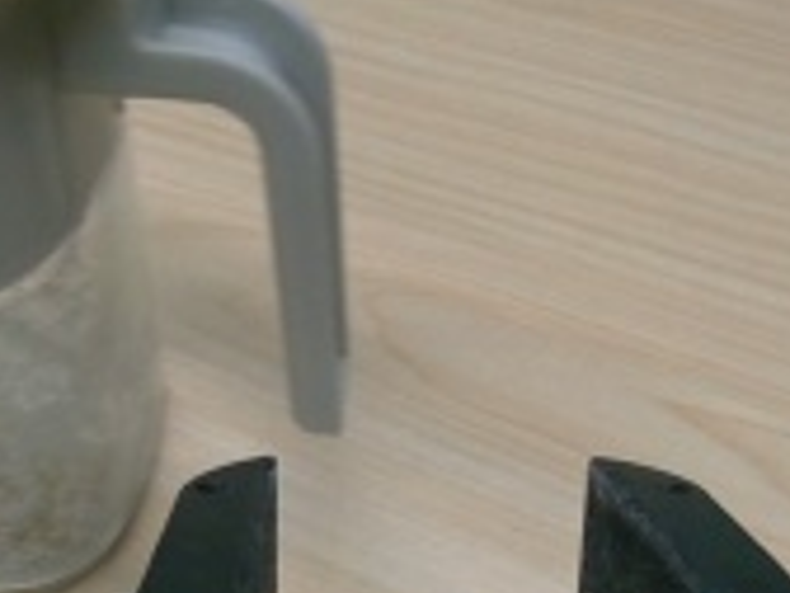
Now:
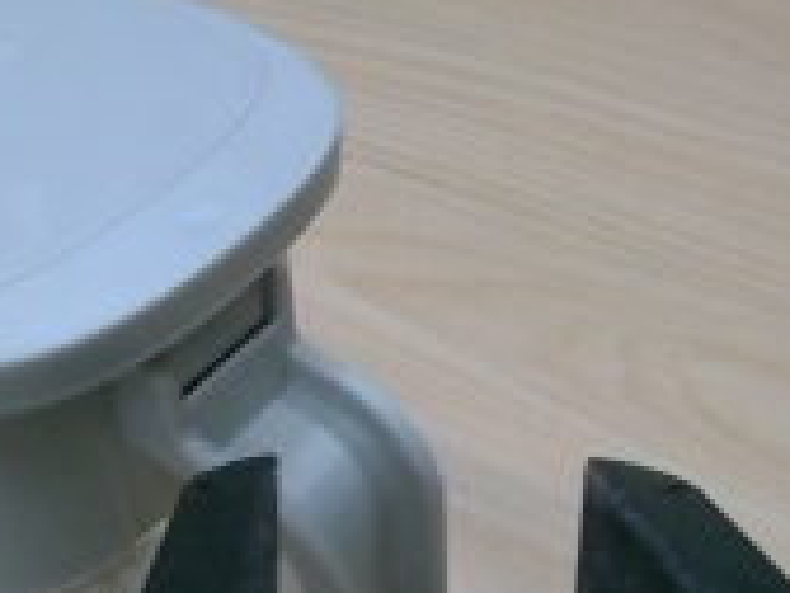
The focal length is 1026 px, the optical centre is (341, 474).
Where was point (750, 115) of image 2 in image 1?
[480, 51]
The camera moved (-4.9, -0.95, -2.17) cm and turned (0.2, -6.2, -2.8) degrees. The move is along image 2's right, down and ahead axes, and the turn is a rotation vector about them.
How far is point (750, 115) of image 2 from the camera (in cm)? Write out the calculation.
Same point in image 1: (480, 51)
Lens distortion: small
Corrected for the turn = (480, 51) rotated by (-0.2, 6.2, 2.8) degrees = (616, 56)
Disparity in x = 616 − 750 = -134 px
Pixels from centre = 616 − 341 = 275 px
Depth = (focal length × move right − pixels from centre × move ahead) ÷ disparity = (1026 × (-4.9) − 275 × (-2.17)) ÷ (-134) = (-5027.4 − (-596.75)) ÷ (-134) = -4430.65 ÷ (-134) = 33.1 cm
